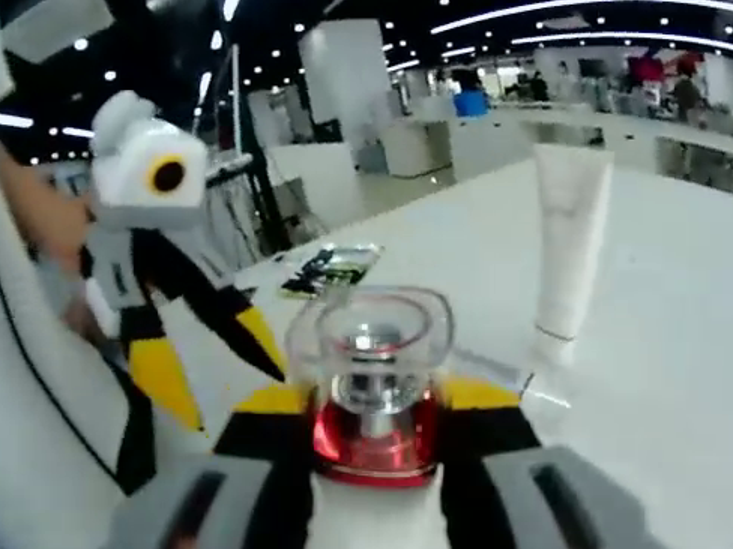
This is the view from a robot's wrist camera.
range to the surface at (242, 326): 0.2 m
the surface at (284, 108) depth (from camera): 4.7 m
straight-line distance the surface at (284, 108) to the surface at (302, 125): 0.4 m
d(the surface at (242, 326), the surface at (245, 201)): 1.7 m
